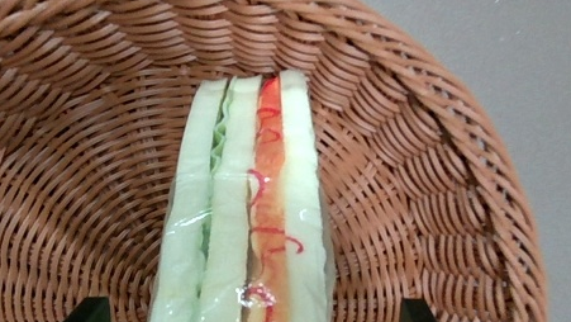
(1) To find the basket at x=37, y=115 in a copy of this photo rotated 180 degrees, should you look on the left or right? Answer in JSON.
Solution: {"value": "right"}
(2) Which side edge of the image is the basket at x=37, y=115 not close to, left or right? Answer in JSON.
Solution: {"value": "right"}
